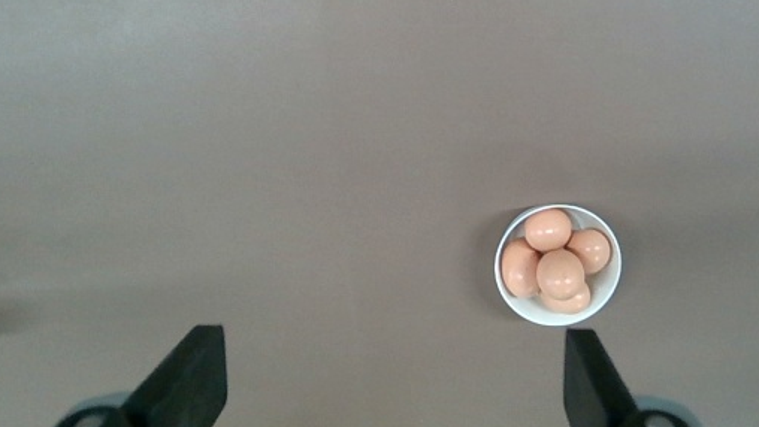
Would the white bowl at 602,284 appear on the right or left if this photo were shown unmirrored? right
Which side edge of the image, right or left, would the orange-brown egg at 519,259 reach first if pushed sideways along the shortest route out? right
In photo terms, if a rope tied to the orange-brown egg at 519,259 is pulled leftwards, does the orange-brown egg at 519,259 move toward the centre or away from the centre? toward the centre
